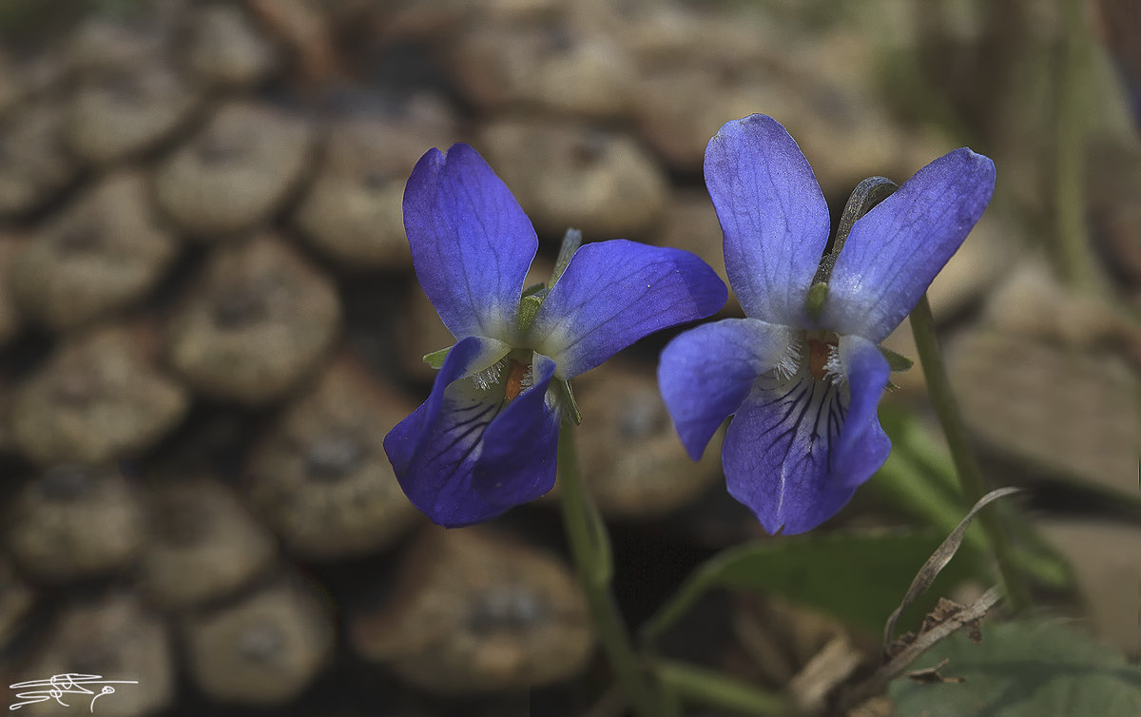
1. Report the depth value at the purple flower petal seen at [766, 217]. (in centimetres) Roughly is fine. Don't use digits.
Eight centimetres.
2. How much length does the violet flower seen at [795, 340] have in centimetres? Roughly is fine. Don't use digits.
Two centimetres.
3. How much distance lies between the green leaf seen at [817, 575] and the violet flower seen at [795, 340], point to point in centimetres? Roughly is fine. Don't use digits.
Three centimetres.
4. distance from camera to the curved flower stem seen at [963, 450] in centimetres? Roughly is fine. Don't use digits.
Nine centimetres.
